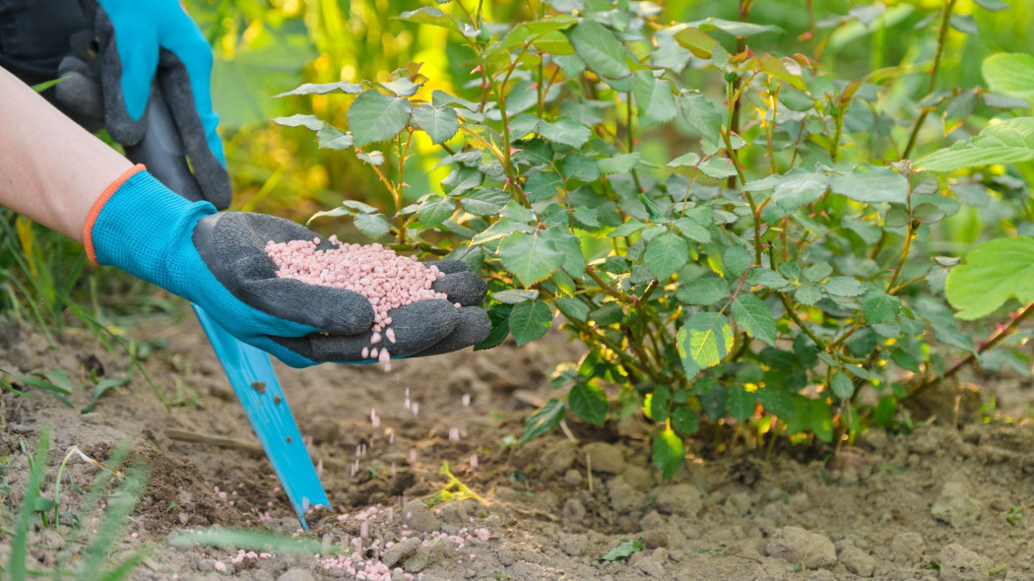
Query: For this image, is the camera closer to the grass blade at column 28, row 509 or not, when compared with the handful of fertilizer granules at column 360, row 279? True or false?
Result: True
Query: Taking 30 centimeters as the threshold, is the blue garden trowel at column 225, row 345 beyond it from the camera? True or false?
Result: True
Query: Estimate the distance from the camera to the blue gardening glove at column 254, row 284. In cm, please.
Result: About 66.0 centimeters
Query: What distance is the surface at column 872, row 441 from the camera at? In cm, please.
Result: About 83.1 centimeters
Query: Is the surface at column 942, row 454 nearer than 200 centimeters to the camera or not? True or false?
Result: True
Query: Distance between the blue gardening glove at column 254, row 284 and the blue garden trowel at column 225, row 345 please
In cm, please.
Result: About 14.1 centimeters
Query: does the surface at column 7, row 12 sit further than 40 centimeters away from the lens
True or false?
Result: True
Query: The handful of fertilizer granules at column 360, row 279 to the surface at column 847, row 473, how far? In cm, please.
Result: About 33.2 centimeters
